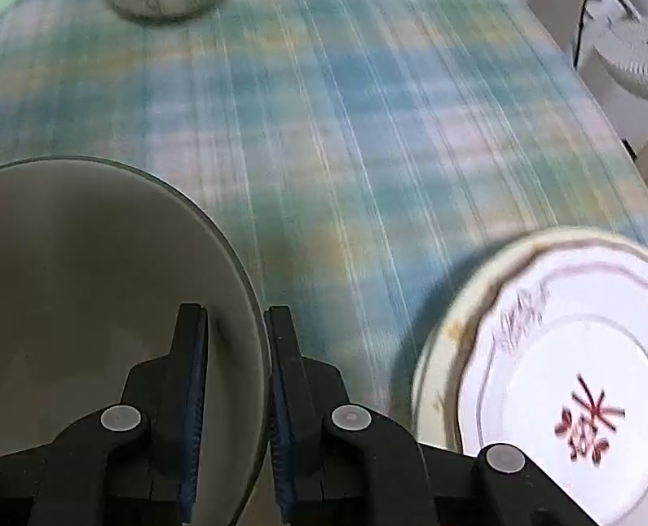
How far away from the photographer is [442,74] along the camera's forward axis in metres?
0.354

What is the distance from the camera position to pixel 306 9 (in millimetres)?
374

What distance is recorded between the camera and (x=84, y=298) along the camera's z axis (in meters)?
0.136

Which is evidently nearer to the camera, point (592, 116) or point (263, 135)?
point (263, 135)

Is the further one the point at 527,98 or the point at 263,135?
the point at 527,98

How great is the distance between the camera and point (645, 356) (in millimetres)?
240

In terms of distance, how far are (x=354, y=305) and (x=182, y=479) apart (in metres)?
0.201

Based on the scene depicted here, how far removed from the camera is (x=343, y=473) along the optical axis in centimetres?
7.6

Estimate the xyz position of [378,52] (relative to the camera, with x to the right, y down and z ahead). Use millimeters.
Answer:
(46, -158, 358)

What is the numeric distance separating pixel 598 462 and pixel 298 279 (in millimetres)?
193

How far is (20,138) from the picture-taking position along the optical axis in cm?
29.0

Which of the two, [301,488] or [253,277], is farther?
[253,277]

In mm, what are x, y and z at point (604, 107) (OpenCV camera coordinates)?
(704, -342, 1050)

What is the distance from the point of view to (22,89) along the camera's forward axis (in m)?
0.311

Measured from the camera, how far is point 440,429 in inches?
7.88

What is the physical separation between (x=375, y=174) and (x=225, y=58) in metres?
0.144

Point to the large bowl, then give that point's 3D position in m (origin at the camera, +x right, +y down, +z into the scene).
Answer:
(38, 288), at (-0.085, 0.010, 0.134)
